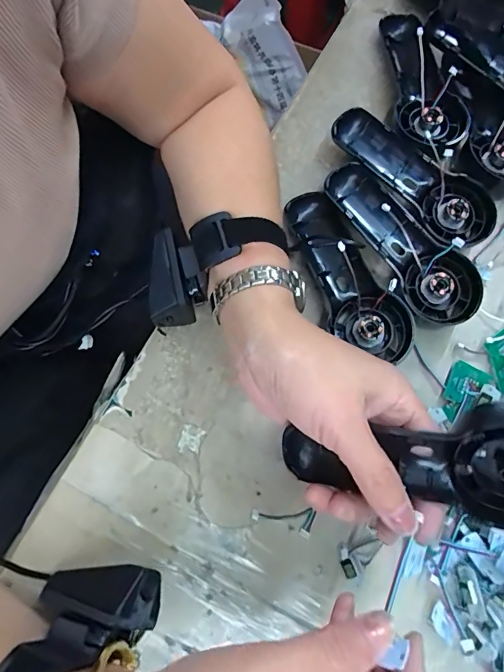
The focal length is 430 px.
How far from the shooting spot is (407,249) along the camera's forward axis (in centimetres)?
32.3

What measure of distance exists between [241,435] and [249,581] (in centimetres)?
9.3

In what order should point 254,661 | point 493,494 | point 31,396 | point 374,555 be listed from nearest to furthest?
point 254,661 → point 493,494 → point 374,555 → point 31,396

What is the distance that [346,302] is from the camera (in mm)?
322

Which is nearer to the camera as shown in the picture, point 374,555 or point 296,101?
point 374,555

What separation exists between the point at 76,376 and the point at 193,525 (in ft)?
0.720

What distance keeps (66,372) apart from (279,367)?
0.308 m

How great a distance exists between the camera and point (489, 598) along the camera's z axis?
0.295 meters

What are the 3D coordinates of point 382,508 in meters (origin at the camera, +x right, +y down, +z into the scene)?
(0.070, 0.088, 0.234)

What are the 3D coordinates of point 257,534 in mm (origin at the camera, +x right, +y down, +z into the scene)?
(6, 134, 322)

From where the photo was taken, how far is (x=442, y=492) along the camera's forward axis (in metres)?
0.244

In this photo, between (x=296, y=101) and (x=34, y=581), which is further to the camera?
(x=296, y=101)

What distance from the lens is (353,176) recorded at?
1.080ft

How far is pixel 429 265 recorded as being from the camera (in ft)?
1.043

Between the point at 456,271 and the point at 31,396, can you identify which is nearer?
the point at 456,271

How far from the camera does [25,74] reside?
0.186m

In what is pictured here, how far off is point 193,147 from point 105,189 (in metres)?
0.129

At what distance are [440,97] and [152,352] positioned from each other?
12.60 inches

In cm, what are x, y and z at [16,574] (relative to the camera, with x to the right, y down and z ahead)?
(-15.3, 15.3, 32.6)

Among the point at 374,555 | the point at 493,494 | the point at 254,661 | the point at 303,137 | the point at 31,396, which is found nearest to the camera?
the point at 254,661

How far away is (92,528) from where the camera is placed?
1.070ft

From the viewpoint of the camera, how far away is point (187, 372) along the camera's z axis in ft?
1.083

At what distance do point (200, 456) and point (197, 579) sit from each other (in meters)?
0.076
